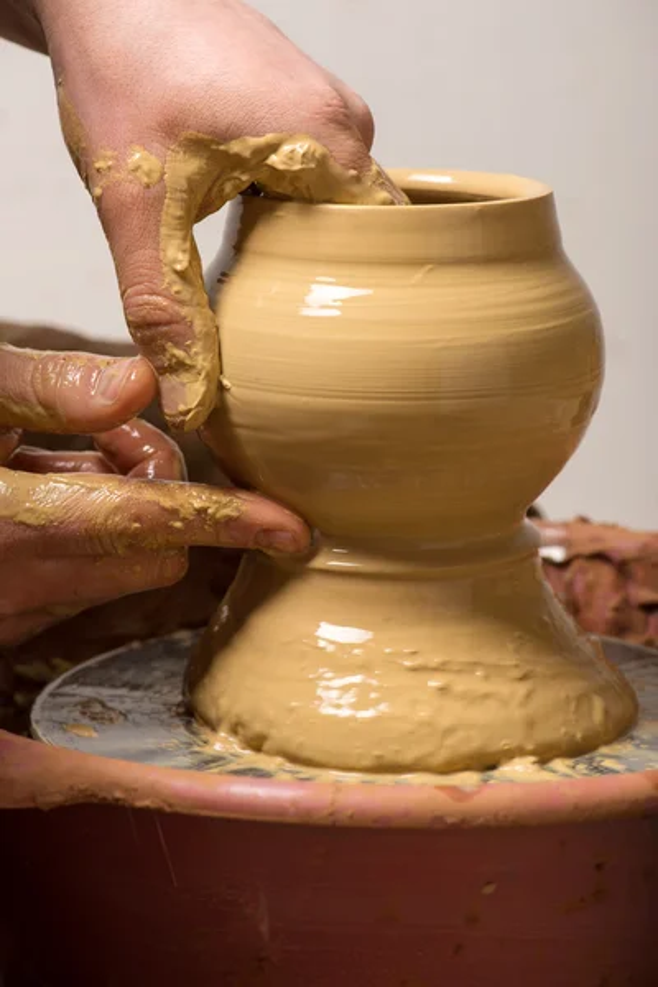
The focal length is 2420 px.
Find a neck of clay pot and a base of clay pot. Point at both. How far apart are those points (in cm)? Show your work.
Neck of clay pot: at (420, 555), depth ≈ 79.8 cm
Base of clay pot: at (405, 663), depth ≈ 78.8 cm
Difference across the image ≈ 3.5 cm
Depth difference = 79.8 − 78.8 = 1.0 cm
Distance = √(difference across the image² + depth difference²) = √(3.5² + 1.0²) = 3.6 cm
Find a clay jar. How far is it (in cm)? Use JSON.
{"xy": [405, 482], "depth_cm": 78.0}
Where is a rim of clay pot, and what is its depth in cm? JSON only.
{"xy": [405, 227], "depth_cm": 76.8}
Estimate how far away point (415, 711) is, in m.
0.78
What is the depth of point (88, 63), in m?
0.80
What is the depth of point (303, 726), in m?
0.78
